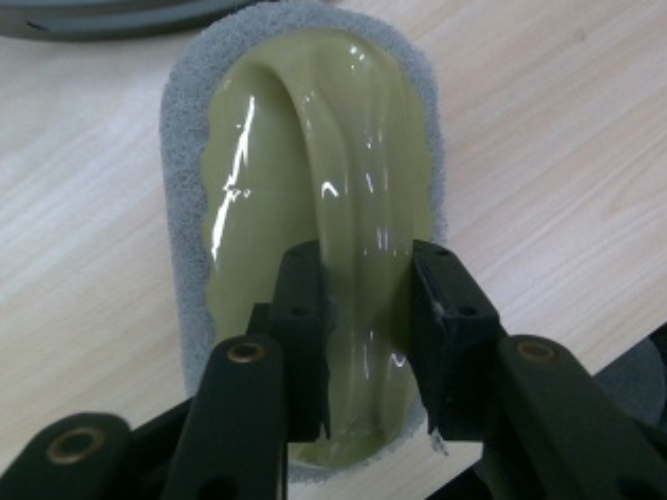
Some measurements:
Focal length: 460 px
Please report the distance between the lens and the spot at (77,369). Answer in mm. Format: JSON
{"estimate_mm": 193}

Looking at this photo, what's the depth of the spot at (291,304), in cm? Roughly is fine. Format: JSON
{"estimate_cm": 8}

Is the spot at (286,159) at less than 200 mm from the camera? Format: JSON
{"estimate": true}

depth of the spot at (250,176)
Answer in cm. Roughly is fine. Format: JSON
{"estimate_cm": 11}

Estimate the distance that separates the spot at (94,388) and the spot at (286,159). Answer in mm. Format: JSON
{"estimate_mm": 153}

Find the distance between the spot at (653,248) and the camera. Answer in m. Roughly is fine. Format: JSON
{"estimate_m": 0.24}

